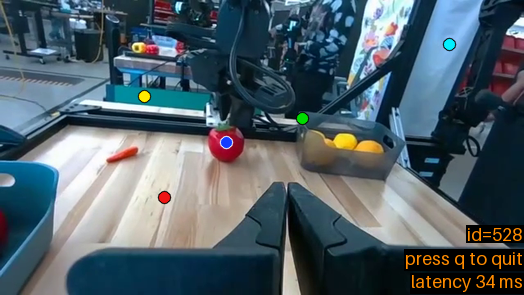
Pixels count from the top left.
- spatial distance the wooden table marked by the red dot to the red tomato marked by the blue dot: 15 centimeters
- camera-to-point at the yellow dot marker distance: 145 centimeters
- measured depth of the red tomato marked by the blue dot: 48 centimeters
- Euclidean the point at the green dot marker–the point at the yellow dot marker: 115 centimeters
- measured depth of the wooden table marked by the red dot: 38 centimeters
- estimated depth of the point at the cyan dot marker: 240 centimeters
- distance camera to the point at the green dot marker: 60 centimeters
